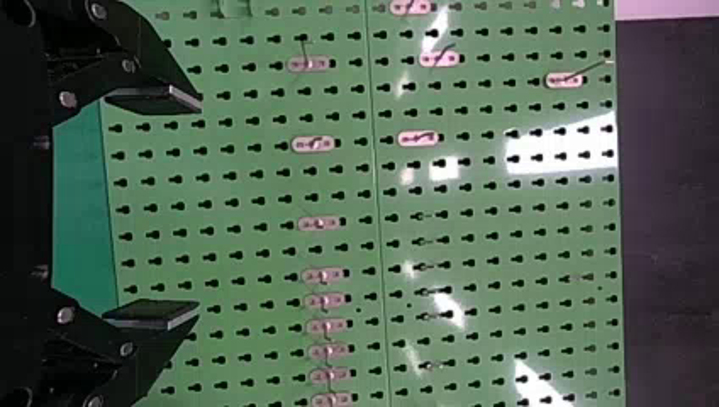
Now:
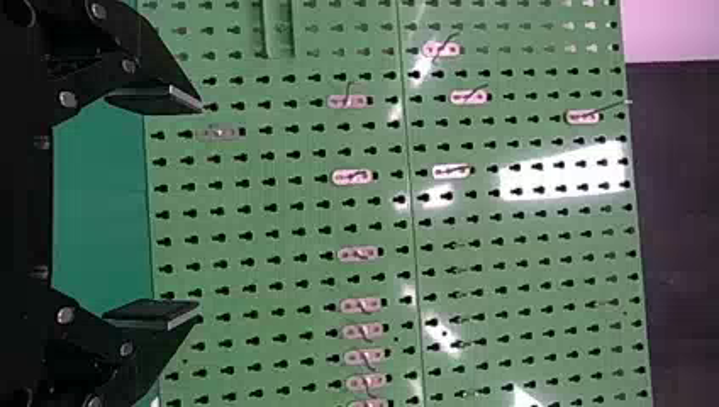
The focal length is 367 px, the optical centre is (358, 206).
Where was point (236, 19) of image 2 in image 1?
out of view
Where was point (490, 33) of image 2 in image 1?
out of view
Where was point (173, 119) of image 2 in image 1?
hidden
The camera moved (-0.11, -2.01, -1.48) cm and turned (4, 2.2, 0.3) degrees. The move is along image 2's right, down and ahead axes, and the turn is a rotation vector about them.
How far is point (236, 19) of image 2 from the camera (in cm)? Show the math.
Same point in image 1: out of view, so can't triangulate
Depth by eye: about 81.9 cm
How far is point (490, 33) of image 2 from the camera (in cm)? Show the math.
Same point in image 1: out of view, so can't triangulate
Depth by eye: about 88.5 cm
